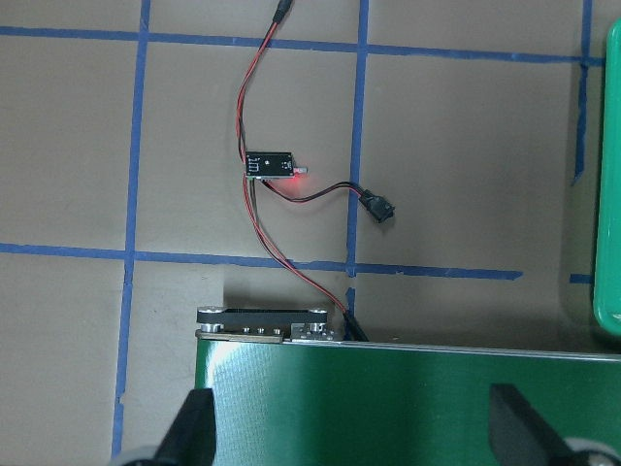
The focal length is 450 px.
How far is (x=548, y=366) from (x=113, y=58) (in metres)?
0.543

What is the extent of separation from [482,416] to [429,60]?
368 mm

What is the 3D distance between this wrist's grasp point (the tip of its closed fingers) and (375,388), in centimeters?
26.6

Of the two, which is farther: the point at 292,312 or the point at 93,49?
the point at 93,49

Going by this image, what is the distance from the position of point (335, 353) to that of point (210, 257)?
17.5cm

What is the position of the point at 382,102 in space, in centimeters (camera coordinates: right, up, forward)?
(7.6, 14.5, 49.3)

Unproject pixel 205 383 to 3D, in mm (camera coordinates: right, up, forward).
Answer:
(-99, -137, 412)

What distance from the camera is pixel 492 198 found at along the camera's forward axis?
49.1 cm

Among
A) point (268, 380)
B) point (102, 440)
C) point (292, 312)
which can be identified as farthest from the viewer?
point (102, 440)

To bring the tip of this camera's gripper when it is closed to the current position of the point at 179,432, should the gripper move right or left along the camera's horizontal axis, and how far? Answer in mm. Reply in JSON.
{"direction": "left", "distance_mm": 47}

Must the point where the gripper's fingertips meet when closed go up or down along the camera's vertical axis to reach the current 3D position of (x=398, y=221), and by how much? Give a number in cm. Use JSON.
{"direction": "up", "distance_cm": 7.2}

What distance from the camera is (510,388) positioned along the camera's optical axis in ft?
0.455

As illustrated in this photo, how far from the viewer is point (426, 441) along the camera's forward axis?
1.339 ft

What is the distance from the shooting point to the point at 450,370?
1.345 ft

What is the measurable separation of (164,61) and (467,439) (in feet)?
1.609

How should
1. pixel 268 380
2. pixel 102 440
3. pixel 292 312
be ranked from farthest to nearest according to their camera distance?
pixel 102 440 > pixel 292 312 > pixel 268 380

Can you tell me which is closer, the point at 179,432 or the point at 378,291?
the point at 179,432

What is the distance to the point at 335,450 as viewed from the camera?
408mm

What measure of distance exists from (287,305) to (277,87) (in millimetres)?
238

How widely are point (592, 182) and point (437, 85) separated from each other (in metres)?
0.200

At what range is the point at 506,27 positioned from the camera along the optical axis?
49.5cm

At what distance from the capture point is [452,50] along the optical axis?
49.5cm

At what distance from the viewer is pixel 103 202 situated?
490 mm

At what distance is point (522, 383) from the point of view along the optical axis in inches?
16.14

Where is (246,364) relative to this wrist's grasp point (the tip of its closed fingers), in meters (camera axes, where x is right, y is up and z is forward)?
(-0.073, -0.061, 0.251)

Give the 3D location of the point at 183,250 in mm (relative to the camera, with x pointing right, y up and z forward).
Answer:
(-140, -18, 489)

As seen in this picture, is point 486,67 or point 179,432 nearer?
point 179,432
